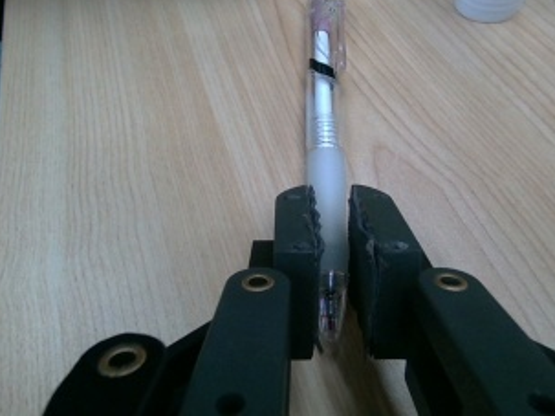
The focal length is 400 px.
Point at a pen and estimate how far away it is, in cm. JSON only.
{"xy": [326, 180], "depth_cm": 10.0}
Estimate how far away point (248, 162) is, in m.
0.132
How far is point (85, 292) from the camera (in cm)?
11.2
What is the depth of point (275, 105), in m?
0.144
